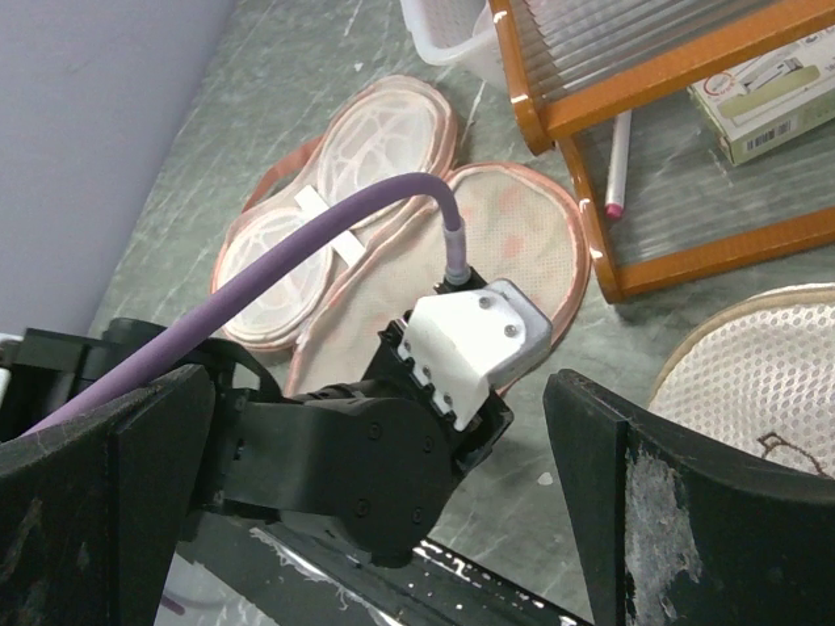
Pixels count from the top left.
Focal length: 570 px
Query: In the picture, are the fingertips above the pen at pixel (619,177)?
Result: No.
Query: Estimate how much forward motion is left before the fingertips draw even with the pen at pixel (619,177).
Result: About 0.258 m.
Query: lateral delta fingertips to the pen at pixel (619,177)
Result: Right: 0.164 m.
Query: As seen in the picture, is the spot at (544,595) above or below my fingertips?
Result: Below.
